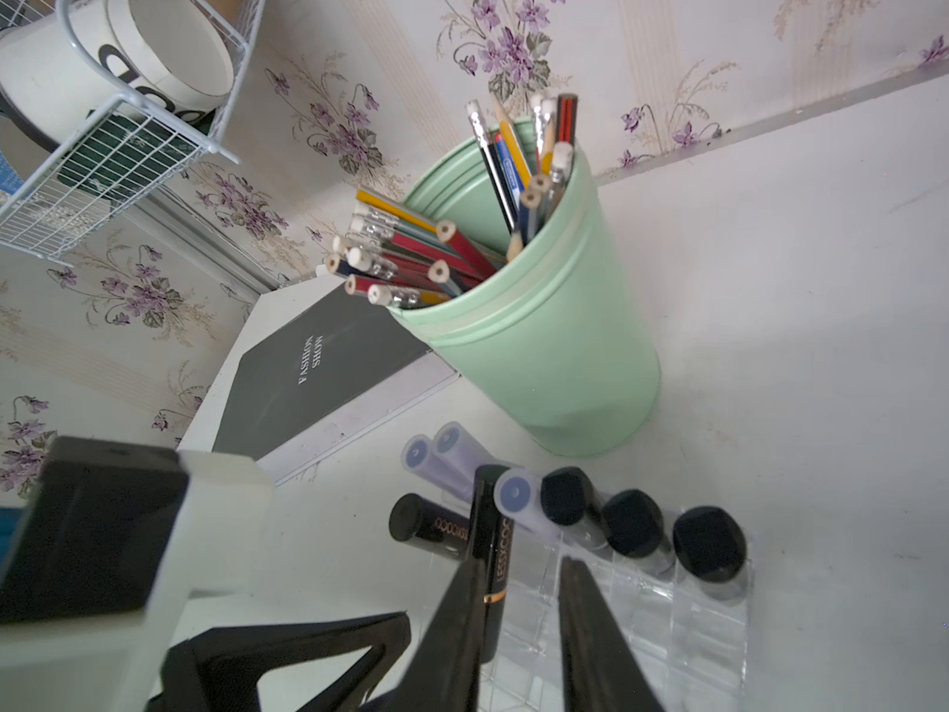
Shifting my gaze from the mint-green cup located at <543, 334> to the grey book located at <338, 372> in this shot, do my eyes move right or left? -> Left
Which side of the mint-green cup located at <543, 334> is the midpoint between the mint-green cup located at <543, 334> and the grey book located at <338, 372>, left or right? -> Left
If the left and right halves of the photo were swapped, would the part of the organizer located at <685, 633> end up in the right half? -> No
